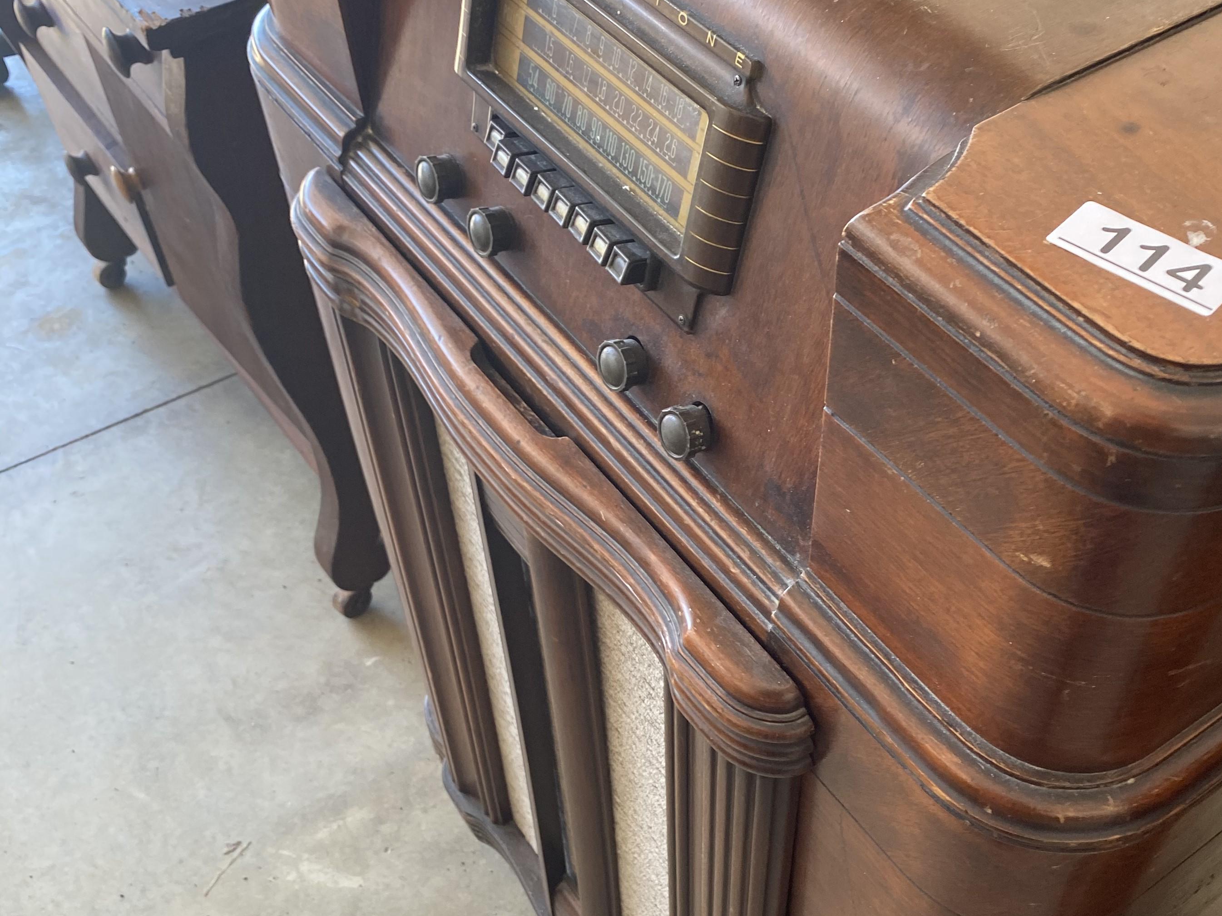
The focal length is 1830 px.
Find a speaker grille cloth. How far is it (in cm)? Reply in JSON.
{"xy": [640, 802], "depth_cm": 139.0}
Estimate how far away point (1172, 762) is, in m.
0.938
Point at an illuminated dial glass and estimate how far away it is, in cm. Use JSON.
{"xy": [599, 94], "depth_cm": 103.8}
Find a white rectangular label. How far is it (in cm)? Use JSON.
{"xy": [1149, 257], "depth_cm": 80.1}
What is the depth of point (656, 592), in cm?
108.2
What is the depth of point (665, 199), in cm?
101.3
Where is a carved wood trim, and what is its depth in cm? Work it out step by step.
Location: (562, 499)
Endpoints: (299, 197), (804, 768)
Size in pixels = √((804 − 299)² + (768 − 197)²) = 762 px
Real size ≈ 46.7 cm
Distance from the camera = focal length × real size / size in pixels = 1830 × 46.7 / 762 = 112.2 cm
